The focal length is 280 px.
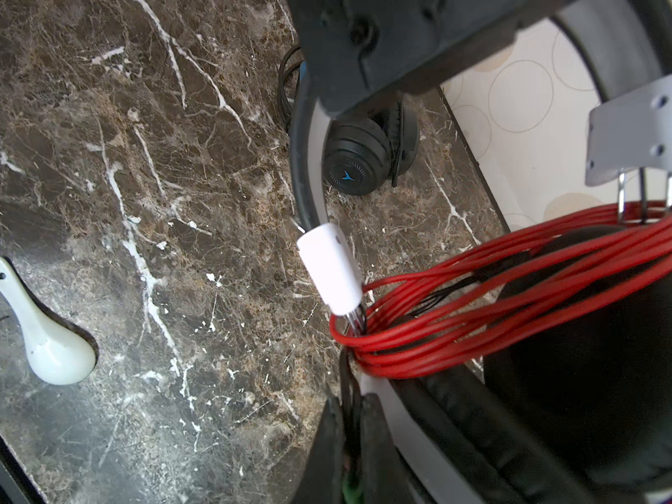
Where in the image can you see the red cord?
(517, 305)

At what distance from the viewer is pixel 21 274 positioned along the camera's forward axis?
0.996ft

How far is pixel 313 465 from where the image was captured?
0.065 m

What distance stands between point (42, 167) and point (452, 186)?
1.820 ft

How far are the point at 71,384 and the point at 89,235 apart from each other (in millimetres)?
143

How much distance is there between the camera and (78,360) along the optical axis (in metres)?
0.298

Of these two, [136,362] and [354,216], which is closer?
[136,362]

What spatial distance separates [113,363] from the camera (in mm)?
318

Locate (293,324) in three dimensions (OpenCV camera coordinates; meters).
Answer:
(-0.054, 0.089, 0.381)

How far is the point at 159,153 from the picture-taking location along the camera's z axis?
355 millimetres

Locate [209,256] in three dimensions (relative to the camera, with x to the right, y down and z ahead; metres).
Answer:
(-0.154, 0.005, 0.359)

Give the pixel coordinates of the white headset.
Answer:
(648, 126)

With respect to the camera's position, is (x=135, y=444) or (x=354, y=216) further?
(x=354, y=216)

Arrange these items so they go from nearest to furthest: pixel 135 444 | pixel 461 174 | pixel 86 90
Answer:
pixel 135 444 → pixel 86 90 → pixel 461 174

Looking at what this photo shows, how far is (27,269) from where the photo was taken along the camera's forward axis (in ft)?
1.002

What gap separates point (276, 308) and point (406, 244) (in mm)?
223

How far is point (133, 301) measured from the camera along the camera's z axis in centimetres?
32.9

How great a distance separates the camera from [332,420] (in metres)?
0.080

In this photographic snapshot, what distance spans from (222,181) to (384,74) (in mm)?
349
